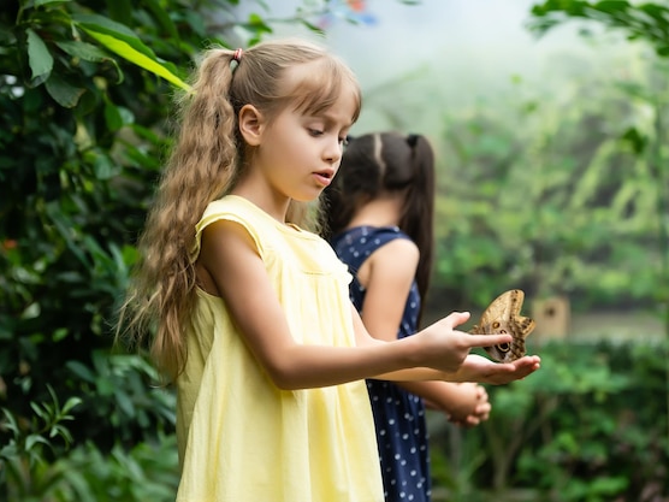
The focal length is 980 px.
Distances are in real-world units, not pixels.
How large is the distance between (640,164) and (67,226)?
9.61 feet

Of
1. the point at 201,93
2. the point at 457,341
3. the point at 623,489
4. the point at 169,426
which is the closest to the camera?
the point at 457,341

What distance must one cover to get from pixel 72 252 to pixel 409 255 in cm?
73

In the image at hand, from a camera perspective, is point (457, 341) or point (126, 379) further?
point (126, 379)

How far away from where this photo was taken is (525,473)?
4.43 meters

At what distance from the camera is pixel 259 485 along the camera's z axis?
1.36 meters

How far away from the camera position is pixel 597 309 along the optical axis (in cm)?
445

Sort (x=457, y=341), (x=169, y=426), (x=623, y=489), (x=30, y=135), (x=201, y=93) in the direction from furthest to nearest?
(x=623, y=489) → (x=169, y=426) → (x=30, y=135) → (x=201, y=93) → (x=457, y=341)

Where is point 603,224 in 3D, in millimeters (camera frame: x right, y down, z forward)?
(1207, -119, 4388)

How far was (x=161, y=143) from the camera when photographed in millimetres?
2167

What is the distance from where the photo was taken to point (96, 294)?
215 cm

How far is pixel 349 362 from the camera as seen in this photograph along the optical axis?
132 cm

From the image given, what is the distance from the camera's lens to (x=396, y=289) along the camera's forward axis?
6.48 ft

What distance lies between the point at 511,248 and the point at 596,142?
24.4 inches

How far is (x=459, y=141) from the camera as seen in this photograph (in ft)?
15.2

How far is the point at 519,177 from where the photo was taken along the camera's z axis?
4602mm

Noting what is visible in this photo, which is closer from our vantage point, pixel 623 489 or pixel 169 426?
pixel 169 426

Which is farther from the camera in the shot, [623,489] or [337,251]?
[623,489]

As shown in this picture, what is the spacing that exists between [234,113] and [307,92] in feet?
0.41

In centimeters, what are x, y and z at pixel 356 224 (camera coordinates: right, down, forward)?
(5, -6, 217)

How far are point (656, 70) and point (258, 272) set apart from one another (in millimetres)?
2981

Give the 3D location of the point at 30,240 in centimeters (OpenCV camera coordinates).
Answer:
(-68, -2, 219)

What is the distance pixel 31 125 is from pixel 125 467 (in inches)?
50.3
